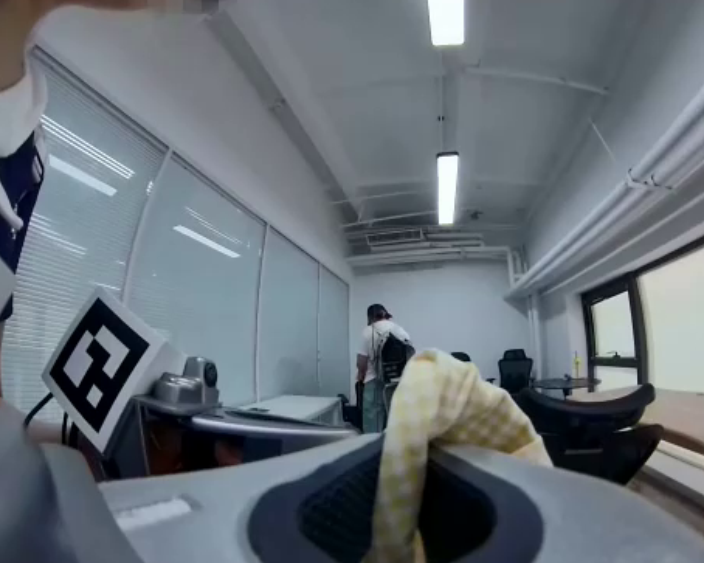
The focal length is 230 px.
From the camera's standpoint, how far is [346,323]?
13.584ft

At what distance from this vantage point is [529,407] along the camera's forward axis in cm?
41.9

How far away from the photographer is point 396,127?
8.239ft

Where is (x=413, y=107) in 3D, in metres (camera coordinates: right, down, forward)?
(0.571, -1.872, 2.214)

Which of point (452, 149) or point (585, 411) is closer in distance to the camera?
point (585, 411)

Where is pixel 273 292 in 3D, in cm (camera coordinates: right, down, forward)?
(-81.6, 10.1, 245.0)

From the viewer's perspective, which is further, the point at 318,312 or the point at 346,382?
the point at 346,382

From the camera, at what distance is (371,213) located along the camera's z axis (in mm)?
4135

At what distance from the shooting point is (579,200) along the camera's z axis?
1.873 metres

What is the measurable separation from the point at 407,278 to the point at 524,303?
2210 millimetres

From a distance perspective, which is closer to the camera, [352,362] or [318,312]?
[318,312]

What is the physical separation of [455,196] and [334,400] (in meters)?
2.568

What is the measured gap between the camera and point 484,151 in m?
2.458

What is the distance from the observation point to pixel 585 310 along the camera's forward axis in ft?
7.169

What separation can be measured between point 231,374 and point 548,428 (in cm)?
206.4

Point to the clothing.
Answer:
[421,439]

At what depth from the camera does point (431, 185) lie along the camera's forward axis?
3279 millimetres

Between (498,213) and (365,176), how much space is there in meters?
2.314
